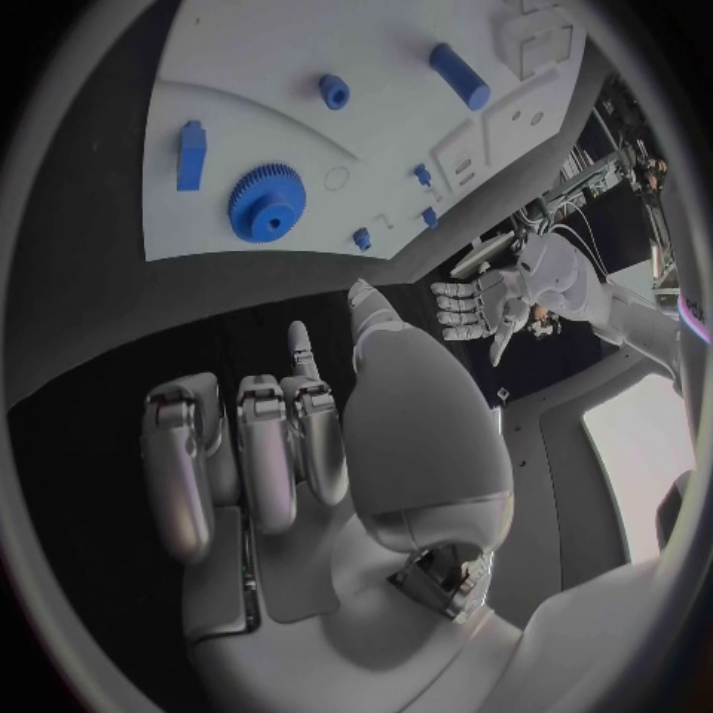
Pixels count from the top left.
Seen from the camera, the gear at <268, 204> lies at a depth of 0.11 metres.
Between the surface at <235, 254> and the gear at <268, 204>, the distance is 0.08 metres.
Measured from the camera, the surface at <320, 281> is 0.33 metres away.
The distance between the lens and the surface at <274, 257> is 0.21 metres.
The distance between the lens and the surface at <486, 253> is 1.37 metres.
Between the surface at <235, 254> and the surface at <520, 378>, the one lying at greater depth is the surface at <520, 378>.
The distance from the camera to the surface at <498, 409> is 2.74 metres.
